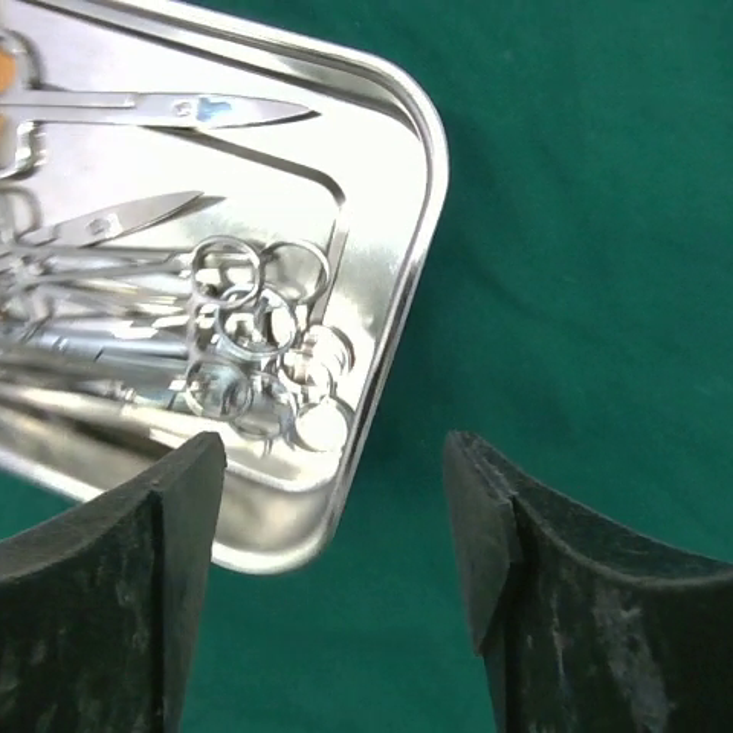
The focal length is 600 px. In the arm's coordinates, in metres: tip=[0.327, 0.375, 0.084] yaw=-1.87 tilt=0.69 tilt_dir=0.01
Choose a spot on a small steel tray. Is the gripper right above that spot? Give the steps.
Small steel tray: at (348, 179)
Spot straight below the gripper: (383, 379)
Offset right in the picture ≈ -0.013 m
Offset up in the picture ≈ 0.068 m
Picture right, in the arm's axes = (cos(yaw), sin(yaw)) = (cos(-1.87), sin(-1.87)) = (-0.295, -0.956)
Picture up, in the arm's axes = (-sin(yaw), cos(yaw)) = (0.956, -0.295)
Move = offset right · picture right + offset up · picture up = -0.013 · (-0.295, -0.956) + 0.068 · (0.956, -0.295) = (0.069, -0.008) m
Target = tip + move = (0.327, 0.375) + (0.069, -0.008) = (0.396, 0.367) m
Length of the move = √(0.069² + (-0.008)²) = 0.069 m
Lined up (within 0.02 m)? 0.069 ≥ 0.02, so no
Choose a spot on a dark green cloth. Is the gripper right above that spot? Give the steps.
Dark green cloth: at (626, 316)
Spot straight below the gripper: (383, 379)
Offset right in the picture ≈ 0.078 m
Offset up in the picture ≈ 0.025 m
Picture right, in the arm's axes = (cos(yaw), sin(yaw)) = (cos(-1.87), sin(-1.87)) = (-0.295, -0.956)
Picture up, in the arm's axes = (-sin(yaw), cos(yaw)) = (0.956, -0.295)
Move = offset right · picture right + offset up · picture up = 0.078 · (-0.295, -0.956) + 0.025 · (0.956, -0.295) = (0.001, -0.082) m
Target = tip + move = (0.327, 0.375) + (0.001, -0.082) = (0.328, 0.293) m
Length of the move = √(0.001² + (-0.082)²) = 0.082 m
Lined up (within 0.02 m)? 0.082 ≥ 0.02, so no
